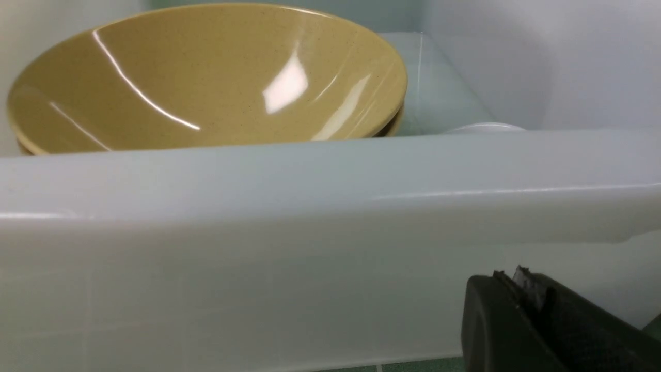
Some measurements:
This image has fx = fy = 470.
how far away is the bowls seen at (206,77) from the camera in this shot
approximately 0.358 metres
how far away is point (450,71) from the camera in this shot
approximately 0.514 metres
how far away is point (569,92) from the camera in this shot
approximately 0.331 metres
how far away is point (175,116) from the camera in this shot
approximately 0.345 metres
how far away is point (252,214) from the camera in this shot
approximately 0.129 metres
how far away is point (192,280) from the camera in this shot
approximately 0.144 metres
